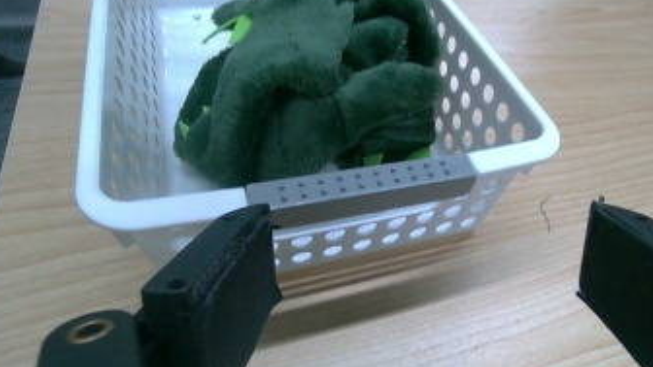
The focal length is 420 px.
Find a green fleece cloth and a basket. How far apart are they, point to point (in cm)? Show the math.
Green fleece cloth: at (313, 96), depth ≈ 16.9 cm
Basket: at (348, 212), depth ≈ 14.6 cm
Difference in the image plane ≈ 4.9 cm
Depth difference = 16.9 - 14.6 = 2.3 cm
Distance = sqrt(difference in the image plane^2 + depth difference^2) = sqrt(4.9^2 + 2.3^2) = 5.4 cm
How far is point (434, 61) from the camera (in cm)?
20.4
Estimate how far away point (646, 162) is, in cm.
28.9
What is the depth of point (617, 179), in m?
0.274
